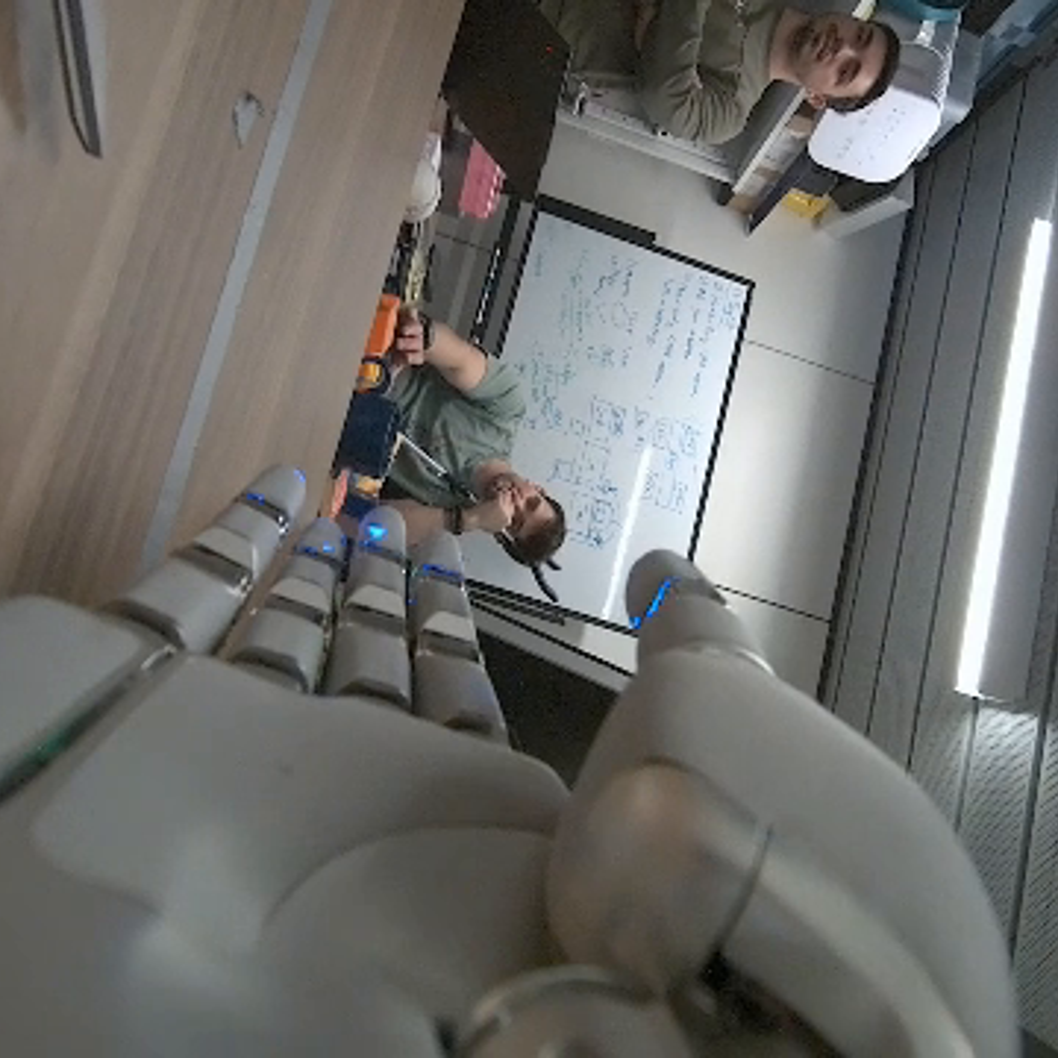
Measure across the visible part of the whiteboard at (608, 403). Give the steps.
True span ≈ 119.6 cm
Endpoints: (562, 602), (645, 248)
Span in pixels = √((645 - 562)² + (602 - 248)²) = 364 px
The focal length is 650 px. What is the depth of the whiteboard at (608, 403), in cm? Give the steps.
Depth = focal length × true span / span in pixels = 650 × 119.6 / 364 = 213.6 cm
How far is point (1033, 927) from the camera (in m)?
1.46
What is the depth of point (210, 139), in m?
0.22
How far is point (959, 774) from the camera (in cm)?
173.2
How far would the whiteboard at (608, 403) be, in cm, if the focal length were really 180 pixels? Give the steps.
Depth = focal length × true span / span in pixels = 180 × 119.6 / 364 = 59.1 cm
